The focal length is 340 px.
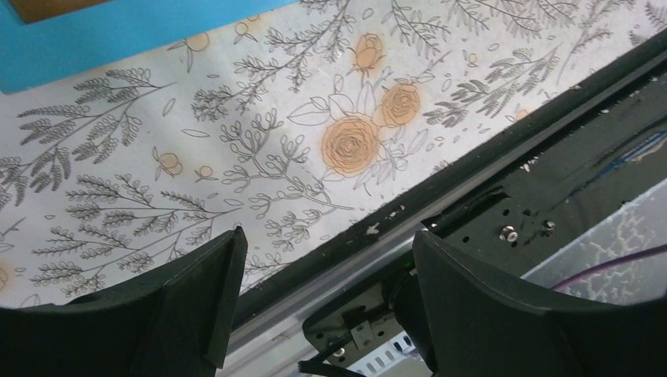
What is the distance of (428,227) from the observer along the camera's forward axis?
0.884ft

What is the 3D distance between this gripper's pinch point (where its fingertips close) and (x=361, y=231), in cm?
11.0

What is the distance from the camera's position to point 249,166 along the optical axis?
0.20 meters

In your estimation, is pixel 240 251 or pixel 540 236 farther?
pixel 540 236

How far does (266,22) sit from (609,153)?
310 mm

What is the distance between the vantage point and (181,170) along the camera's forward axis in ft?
0.63

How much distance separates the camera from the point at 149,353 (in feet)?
0.24

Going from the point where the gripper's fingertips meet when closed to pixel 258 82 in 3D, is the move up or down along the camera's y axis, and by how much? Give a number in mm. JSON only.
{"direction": "up", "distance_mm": 79}

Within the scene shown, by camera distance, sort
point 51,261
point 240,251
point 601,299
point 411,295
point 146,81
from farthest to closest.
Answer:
point 601,299
point 411,295
point 51,261
point 146,81
point 240,251

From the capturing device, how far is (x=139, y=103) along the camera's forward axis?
6.75 inches

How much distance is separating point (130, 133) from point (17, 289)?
11.6 cm

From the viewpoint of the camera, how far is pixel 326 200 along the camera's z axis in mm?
231

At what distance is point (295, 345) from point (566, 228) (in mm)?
273

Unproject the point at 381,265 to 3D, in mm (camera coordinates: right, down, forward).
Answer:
(37, 59, 272)

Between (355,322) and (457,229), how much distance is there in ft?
0.37

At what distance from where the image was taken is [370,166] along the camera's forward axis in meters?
0.23

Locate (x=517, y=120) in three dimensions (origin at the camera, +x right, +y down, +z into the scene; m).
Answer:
(0.136, -0.054, 0.252)

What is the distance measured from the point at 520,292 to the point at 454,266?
0.02 metres

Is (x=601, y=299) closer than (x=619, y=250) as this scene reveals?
No

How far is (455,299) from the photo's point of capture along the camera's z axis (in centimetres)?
9.8

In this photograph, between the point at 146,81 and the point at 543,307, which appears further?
the point at 146,81

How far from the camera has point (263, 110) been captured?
192mm

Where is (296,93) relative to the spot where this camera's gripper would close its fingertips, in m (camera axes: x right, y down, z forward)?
(-0.020, -0.076, 0.045)

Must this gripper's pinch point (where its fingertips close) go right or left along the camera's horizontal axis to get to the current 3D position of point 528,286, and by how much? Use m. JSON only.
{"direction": "right", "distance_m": 0.051}

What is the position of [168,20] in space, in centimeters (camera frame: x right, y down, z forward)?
(-7.8, -8.0, 15.6)

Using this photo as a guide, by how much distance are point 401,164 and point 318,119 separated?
0.227ft

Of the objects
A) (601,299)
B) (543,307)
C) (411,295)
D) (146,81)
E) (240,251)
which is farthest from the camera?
(601,299)
